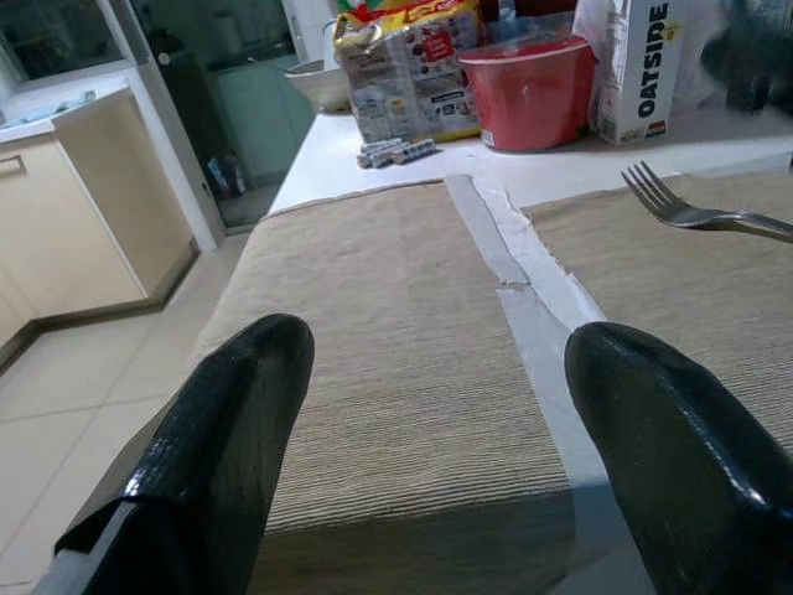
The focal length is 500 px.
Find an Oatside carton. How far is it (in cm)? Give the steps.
Location: (641, 68)
Edge pixels: (603, 64), (676, 76)
Size in pixels = √((676 − 603)² + (76 − 64)²) = 74 px
True size ≈ 5.8 cm
Distance = focal length × true size / size in pixels = 500 × 5.8 / 74 = 39.2 cm
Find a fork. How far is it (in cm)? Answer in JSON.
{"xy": [701, 211], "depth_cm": 30.2}
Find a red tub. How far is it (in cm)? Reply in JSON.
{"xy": [534, 93], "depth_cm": 42.4}
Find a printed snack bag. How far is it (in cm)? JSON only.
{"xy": [404, 73], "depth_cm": 50.4}
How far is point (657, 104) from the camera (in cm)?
40.8
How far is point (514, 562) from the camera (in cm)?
19.1
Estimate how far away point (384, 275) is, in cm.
31.6
